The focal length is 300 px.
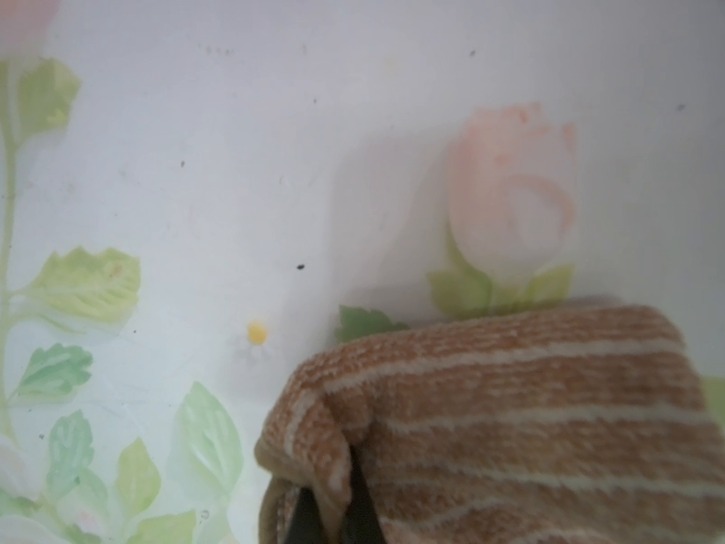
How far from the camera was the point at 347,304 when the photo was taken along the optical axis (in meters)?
0.10

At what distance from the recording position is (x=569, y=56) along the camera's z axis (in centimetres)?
7.7

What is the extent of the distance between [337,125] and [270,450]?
84 mm

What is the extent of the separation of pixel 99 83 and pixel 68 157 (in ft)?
0.08

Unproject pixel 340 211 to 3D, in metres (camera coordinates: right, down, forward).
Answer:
(-0.007, -0.017, 0.090)

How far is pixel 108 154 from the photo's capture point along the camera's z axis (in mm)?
89

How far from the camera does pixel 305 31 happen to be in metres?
0.08

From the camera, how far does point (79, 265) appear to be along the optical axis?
0.329ft

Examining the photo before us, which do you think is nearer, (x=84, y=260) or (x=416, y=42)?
(x=416, y=42)

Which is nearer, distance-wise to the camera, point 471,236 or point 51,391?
point 471,236

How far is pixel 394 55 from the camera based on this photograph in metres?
0.08

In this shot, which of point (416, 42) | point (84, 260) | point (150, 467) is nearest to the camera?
point (416, 42)

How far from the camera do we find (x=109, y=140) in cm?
8.8

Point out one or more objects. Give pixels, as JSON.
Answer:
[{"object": "brown striped towel", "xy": [517, 425]}]

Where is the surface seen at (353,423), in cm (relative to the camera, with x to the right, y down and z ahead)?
(-0.3, 3.9, 8.4)

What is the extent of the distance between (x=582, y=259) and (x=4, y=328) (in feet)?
0.69

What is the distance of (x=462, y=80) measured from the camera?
3.14 inches
